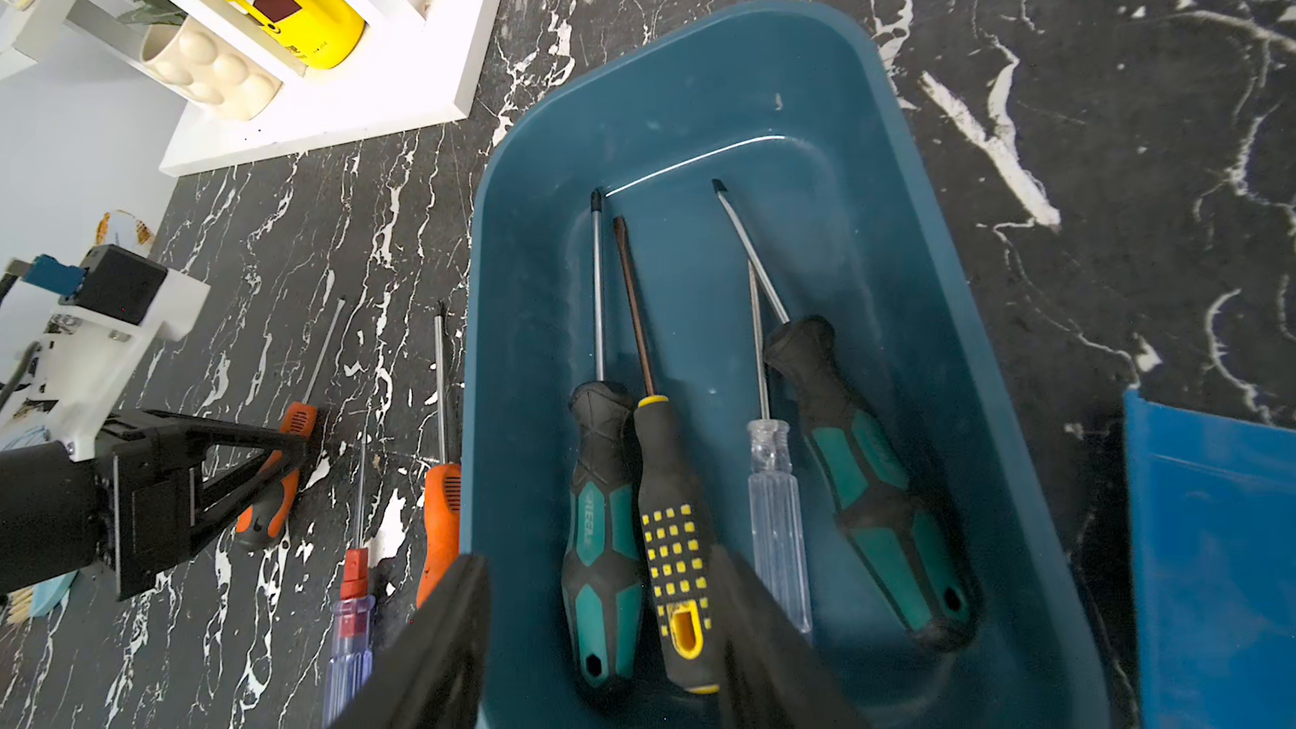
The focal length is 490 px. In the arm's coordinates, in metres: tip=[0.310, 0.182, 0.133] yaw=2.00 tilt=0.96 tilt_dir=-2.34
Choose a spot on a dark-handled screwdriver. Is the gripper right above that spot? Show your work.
Dark-handled screwdriver: pixel (676, 518)
Spot straight below the gripper: (740, 553)
Error right in the picture ~ -0.016 m
Error up in the picture ~ 0.012 m
Picture right, in the arm's axes = (cos(yaw), sin(yaw)) = (cos(2.00), sin(2.00)) = (-0.416, 0.909)
Picture up, in the arm's axes = (-sin(yaw), cos(yaw)) = (-0.909, -0.416)
Move = error right * picture right + error up * picture up = -0.016 * (-0.416, 0.909) + 0.012 * (-0.909, -0.416) = (-0.004, -0.020) m
Goal = tip + move = (0.310, 0.182) + (-0.004, -0.020) = (0.306, 0.162) m
Distance to move = sqrt((-0.004)**2 + (-0.020)**2) = 0.02040 m
Lined up (within 0.02 m)? 0.02040 >= 0.02, so no
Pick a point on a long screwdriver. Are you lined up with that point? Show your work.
Long screwdriver: pixel (885, 518)
Spot straight below the gripper: (740, 553)
Error right in the picture ~ 0.052 m
Error up in the picture ~ 0.013 m
Picture right, in the arm's axes = (cos(yaw), sin(yaw)) = (cos(2.00), sin(2.00)) = (-0.416, 0.909)
Picture up, in the arm's axes = (-sin(yaw), cos(yaw)) = (-0.909, -0.416)
Move = error right * picture right + error up * picture up = 0.052 * (-0.416, 0.909) + 0.013 * (-0.909, -0.416) = (-0.033, 0.042) m
Goal = tip + move = (0.310, 0.182) + (-0.033, 0.042) = (0.277, 0.224) m
Distance to move = sqrt((-0.033)**2 + 0.042**2) = 0.053 m
Lined up (within 0.02 m)? 0.053 >= 0.02, so no
